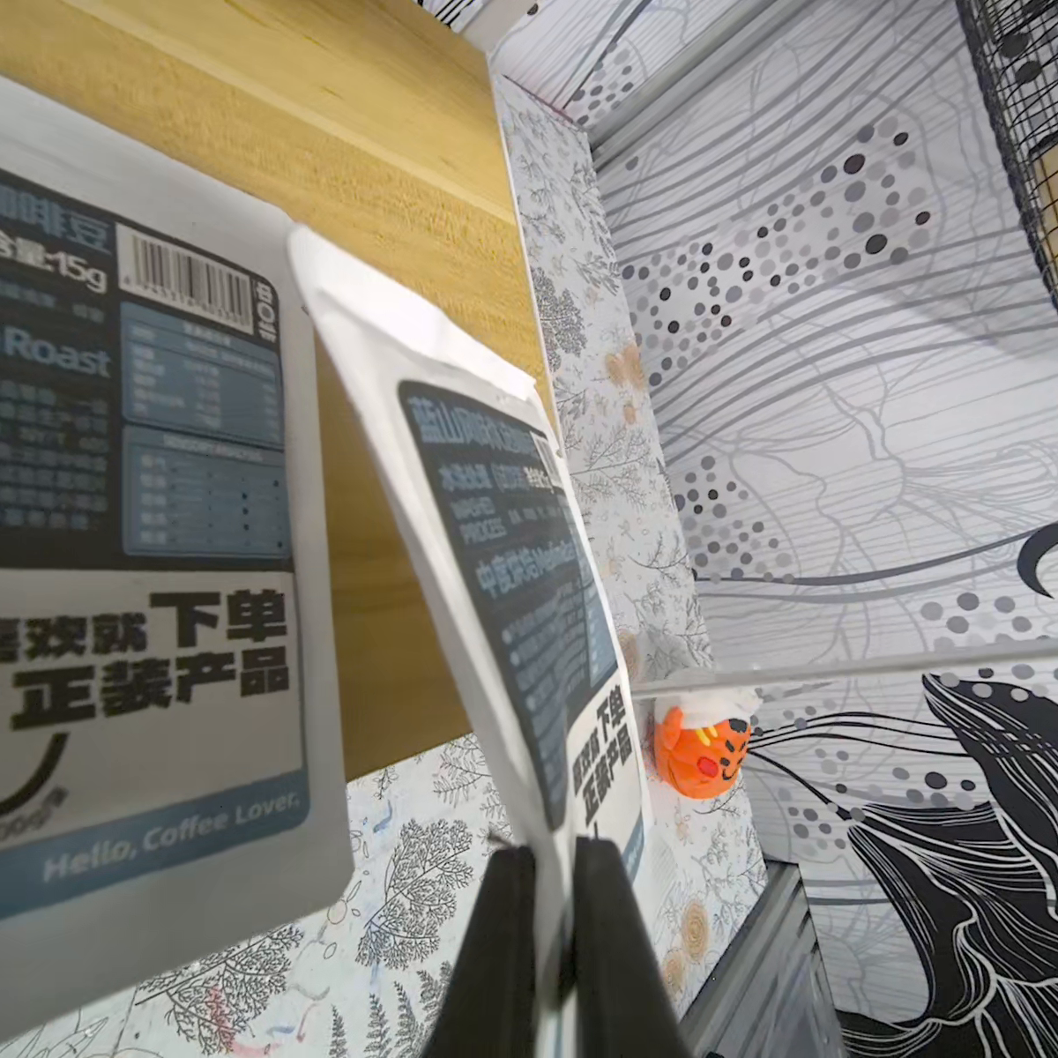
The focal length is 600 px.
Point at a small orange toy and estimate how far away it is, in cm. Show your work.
Position in the image: (702, 755)
Opposite edges: (691, 798), (704, 726)
Apparent span = sqrt((704 - 691)^2 + (798 - 726)^2) = 73 px
Actual span ≈ 5.3 cm
Depth = focal length * actual span / apparent span = 600 * 5.3 / 73 = 43.6 cm
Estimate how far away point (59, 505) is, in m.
0.084
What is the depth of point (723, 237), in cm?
59.6
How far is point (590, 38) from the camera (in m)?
0.512
